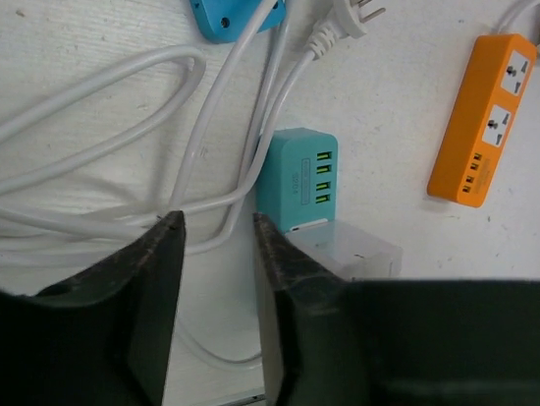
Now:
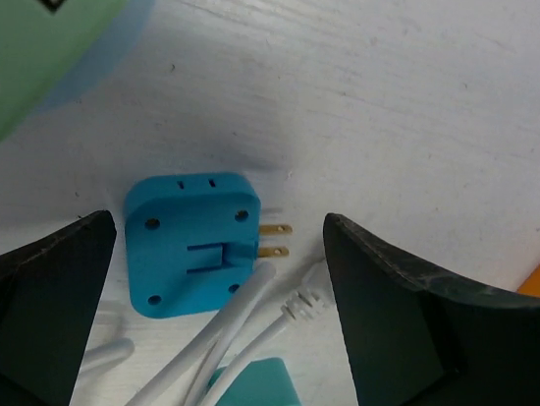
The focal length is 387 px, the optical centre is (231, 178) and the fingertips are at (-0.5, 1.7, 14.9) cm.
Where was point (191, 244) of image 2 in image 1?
out of view
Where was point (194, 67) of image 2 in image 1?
out of view
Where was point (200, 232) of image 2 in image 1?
out of view
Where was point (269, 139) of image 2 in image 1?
out of view
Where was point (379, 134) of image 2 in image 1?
out of view
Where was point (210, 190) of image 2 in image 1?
out of view
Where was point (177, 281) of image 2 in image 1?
[234, 1]
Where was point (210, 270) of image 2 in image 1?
out of view
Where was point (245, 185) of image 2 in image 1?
out of view
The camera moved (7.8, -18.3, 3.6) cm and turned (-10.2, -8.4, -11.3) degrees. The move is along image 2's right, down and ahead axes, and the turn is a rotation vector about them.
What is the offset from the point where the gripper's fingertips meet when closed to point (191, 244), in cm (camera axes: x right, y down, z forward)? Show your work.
Match in image 1: out of view, so can't triangulate
Estimated depth: about 15.8 cm
Right of the camera = (x - centre x) * depth / focal length = (191 - 231) * 15.8 / 387 = -1.6 cm
Down from the camera = (y - centre y) * depth / focal length = (244 - 178) * 15.8 / 387 = 2.7 cm
Offset = (right, down, depth) - fingertips = (-1.6, 2.7, 15.8) - (-0.5, 1.7, 14.9) = (-1.1, 1.0, 0.9) cm
Is that point where the fingertips would close? maybe
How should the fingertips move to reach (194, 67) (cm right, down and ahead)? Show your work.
Match in image 1: out of view, so can't triangulate
Estimated depth: about 14.0 cm
Right of the camera = (x - centre x) * depth / focal length = (194 - 231) * 14.0 / 387 = -1.3 cm
Down from the camera = (y - centre y) * depth / focal length = (67 - 178) * 14.0 / 387 = -4.0 cm
Offset = (right, down, depth) - fingertips = (-1.3, -4.0, 14.0) - (-0.5, 1.7, 14.9) = (-0.8, -5.7, -0.9) cm
Is that point where the fingertips would close? no
